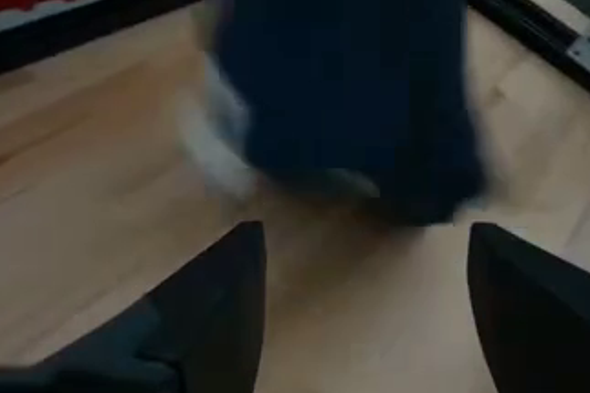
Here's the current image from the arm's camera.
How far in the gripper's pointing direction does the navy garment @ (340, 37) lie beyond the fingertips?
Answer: 0.193 metres.
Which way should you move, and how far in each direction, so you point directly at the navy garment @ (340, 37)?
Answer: 0.004 metres to the left, 0.010 metres up.
